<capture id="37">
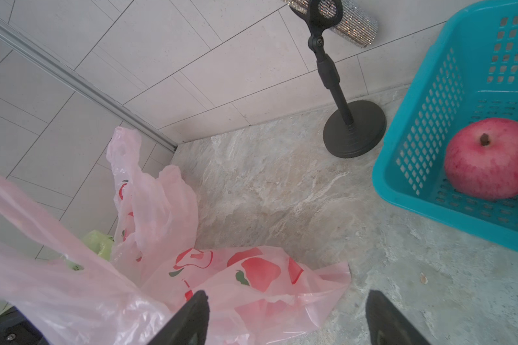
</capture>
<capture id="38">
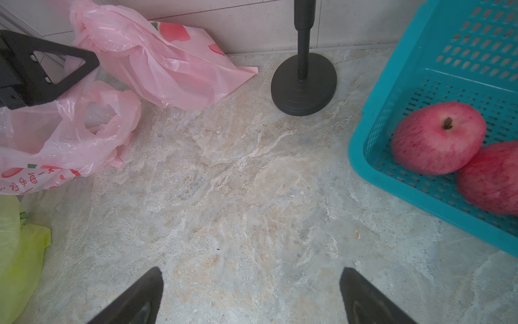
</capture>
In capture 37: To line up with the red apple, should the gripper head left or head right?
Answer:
right
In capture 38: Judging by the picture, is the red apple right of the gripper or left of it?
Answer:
right
